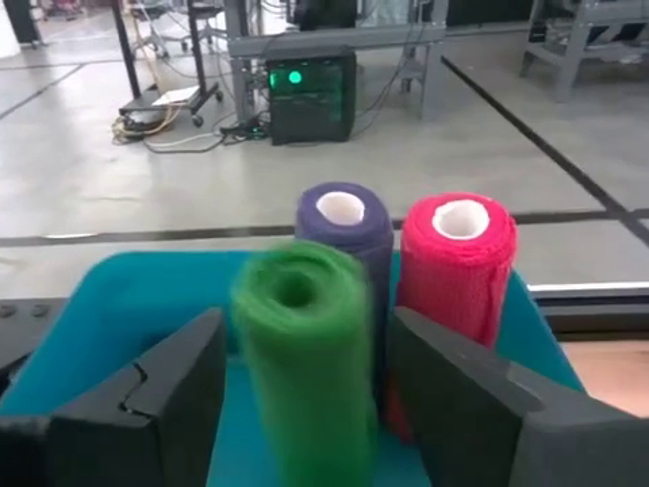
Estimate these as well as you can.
- Fingertips: closer than 67 millimetres to the purple roll near column 344, row 218?
- yes
- Looking at this frame, how far are the fingertips from the green roll near column 299, row 299?
- approximately 13 millimetres
